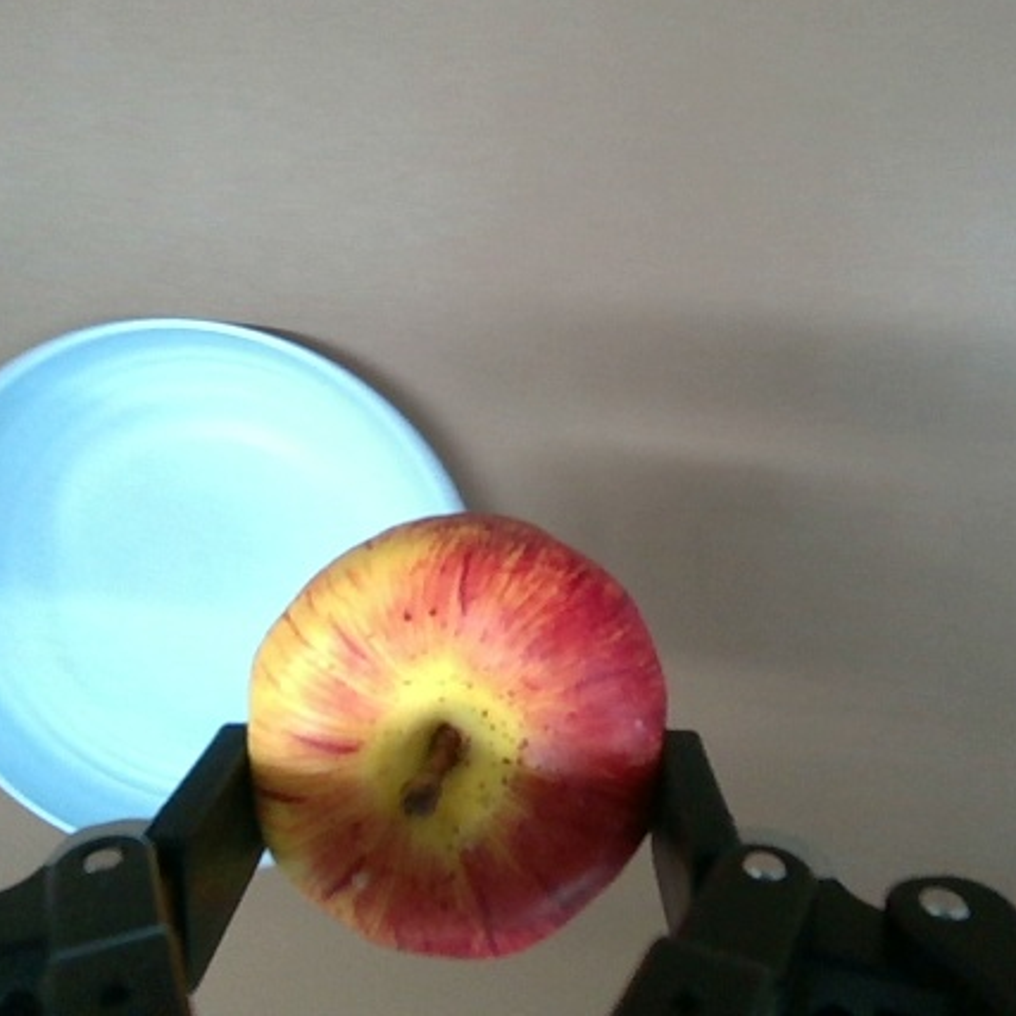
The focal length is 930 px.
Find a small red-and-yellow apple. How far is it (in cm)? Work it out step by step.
Location: (458, 695)
Endpoints: (425, 950), (483, 516)
Apparent size = sqrt((483 - 425)^2 + (950 - 516)^2) = 438 px
True size: about 6.4 cm
Distance from the camera = focal length * true size / apparent size = 930 * 6.4 / 438 = 13.6 cm
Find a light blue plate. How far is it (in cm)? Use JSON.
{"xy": [136, 493], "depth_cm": 32.8}
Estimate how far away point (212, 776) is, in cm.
13.6
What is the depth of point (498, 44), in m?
0.305
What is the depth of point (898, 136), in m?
0.308
